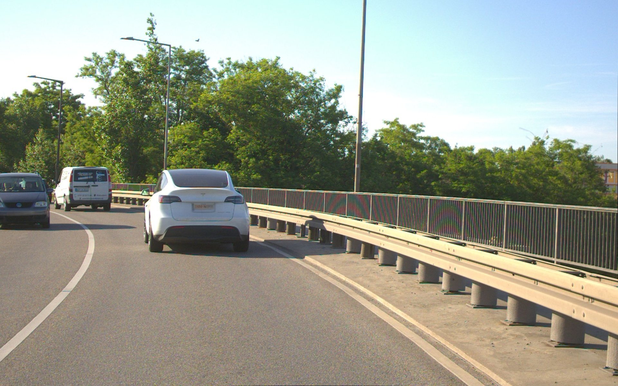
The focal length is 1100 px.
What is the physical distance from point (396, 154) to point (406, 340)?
5800cm

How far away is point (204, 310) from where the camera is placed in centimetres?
1224

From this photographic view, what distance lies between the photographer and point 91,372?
338 inches

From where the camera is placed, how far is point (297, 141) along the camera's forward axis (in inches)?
2697

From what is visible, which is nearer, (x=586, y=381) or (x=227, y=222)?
(x=586, y=381)

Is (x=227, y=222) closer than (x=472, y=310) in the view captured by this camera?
No

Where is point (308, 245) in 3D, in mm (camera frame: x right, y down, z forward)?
(37, 1118, 22092)

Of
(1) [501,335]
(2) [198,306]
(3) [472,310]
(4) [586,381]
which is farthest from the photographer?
(2) [198,306]

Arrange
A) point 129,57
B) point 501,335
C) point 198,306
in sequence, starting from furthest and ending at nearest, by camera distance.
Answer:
point 129,57
point 198,306
point 501,335

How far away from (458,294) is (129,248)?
10.5 meters

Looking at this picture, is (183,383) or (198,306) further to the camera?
(198,306)

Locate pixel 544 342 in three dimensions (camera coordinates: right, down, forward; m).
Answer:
(2.02, 1.30, 9.37)

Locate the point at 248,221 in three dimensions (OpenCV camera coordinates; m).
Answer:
(-1.08, 0.59, 20.31)

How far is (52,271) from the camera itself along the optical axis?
55.9 ft

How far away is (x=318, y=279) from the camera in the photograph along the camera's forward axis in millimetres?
15694

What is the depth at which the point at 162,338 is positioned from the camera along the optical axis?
10247mm

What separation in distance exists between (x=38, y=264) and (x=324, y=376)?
35.7 ft

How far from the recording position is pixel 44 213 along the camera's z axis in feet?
105

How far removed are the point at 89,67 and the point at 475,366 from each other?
65.2 m

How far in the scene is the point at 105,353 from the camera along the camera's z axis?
9.37m

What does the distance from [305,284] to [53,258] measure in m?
6.42

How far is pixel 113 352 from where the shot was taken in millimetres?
9416

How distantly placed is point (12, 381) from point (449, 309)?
17.1ft
